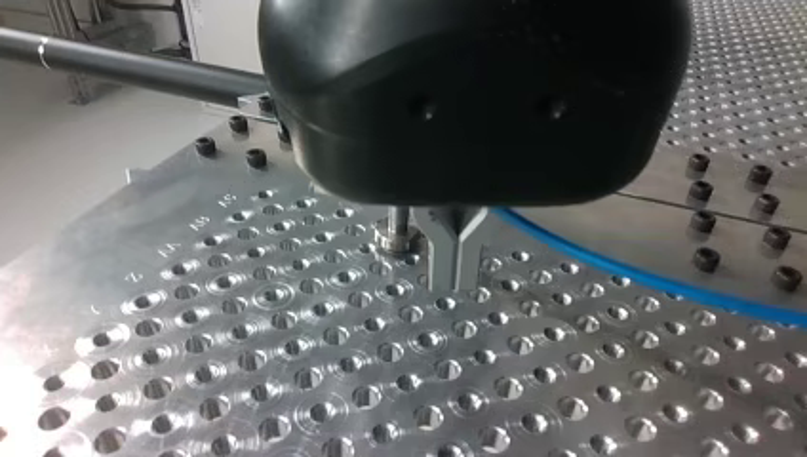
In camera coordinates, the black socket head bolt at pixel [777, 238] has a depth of 25.0 centimeters.
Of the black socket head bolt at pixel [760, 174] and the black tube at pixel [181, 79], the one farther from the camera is the black tube.
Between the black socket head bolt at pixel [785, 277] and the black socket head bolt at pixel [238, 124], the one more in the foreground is the black socket head bolt at pixel [785, 277].
